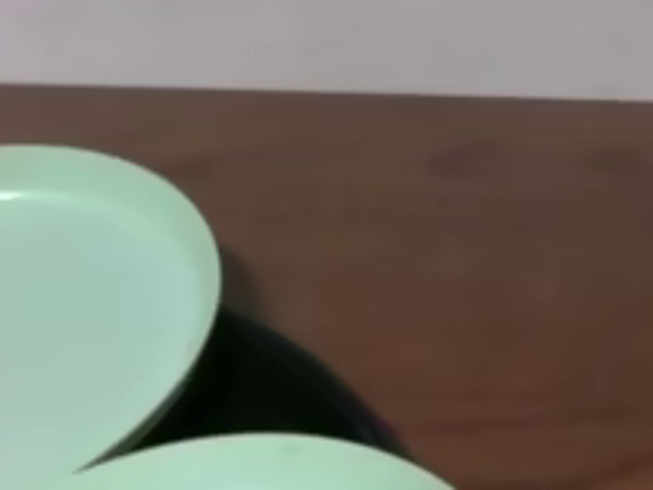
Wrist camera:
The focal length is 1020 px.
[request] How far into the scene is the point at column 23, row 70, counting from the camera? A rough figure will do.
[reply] around 0.64 meters
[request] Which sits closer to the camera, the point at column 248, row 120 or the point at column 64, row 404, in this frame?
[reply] the point at column 64, row 404
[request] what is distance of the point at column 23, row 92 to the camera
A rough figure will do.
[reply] around 0.64 meters
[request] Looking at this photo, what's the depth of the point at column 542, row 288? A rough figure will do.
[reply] around 0.44 meters
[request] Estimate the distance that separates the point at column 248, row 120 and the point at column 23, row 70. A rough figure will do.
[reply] around 0.14 meters
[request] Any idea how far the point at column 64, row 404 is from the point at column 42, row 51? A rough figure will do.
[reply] around 0.33 meters
